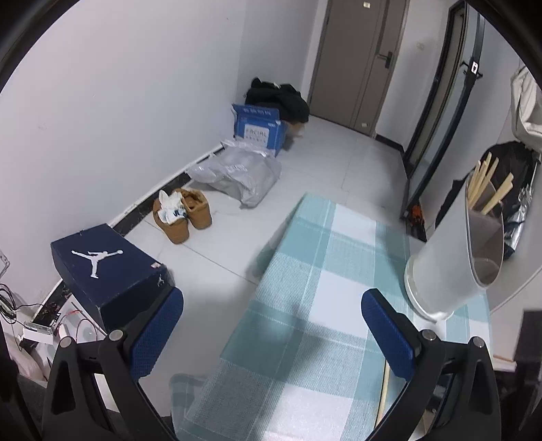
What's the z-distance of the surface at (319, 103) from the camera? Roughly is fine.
It's roughly 2200 millimetres from the lens.
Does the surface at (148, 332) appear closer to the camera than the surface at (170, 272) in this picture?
yes
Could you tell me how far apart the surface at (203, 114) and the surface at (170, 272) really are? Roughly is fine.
I get 750 millimetres.
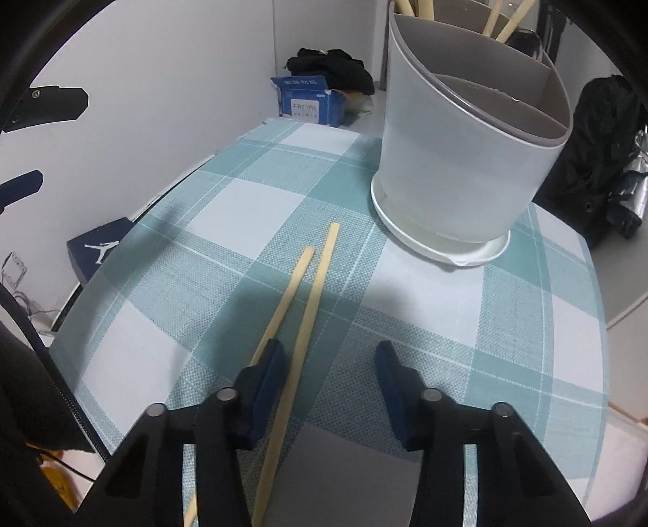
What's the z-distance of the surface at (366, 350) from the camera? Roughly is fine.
It's roughly 126 millimetres from the lens.
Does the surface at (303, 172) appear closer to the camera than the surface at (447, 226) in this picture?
no
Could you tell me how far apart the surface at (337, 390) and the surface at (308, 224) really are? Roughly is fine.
I get 112 millimetres.
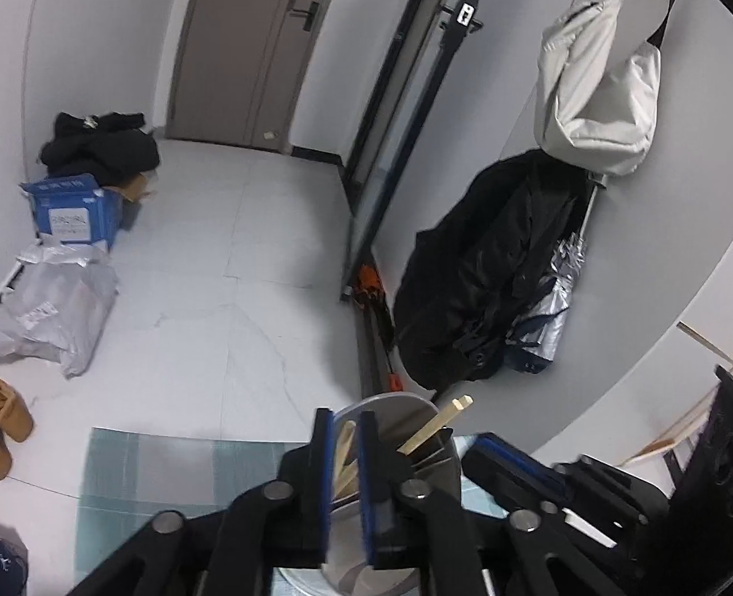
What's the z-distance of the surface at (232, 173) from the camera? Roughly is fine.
It's roughly 1780 millimetres from the lens.
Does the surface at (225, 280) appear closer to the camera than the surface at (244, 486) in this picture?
no
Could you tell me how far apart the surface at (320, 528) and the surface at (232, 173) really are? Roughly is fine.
I get 2009 millimetres.
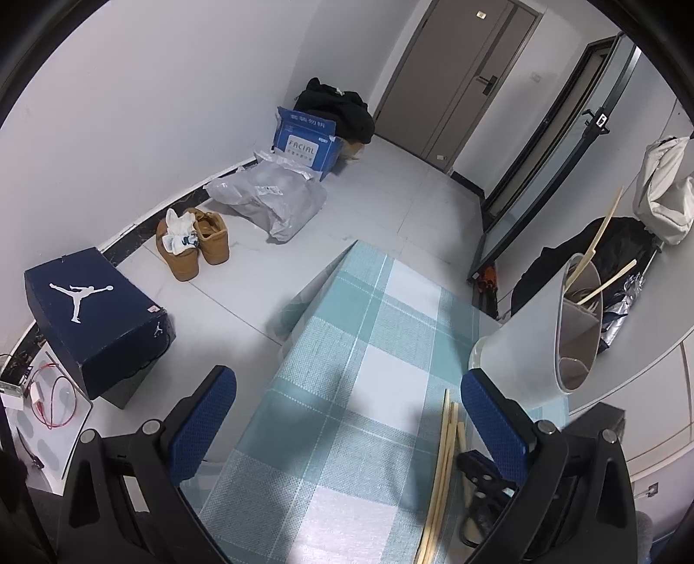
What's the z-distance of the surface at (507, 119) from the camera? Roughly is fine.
It's roughly 1598 millimetres from the lens.
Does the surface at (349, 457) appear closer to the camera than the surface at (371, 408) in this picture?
yes
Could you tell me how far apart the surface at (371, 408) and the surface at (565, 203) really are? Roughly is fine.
I get 1158 millimetres.
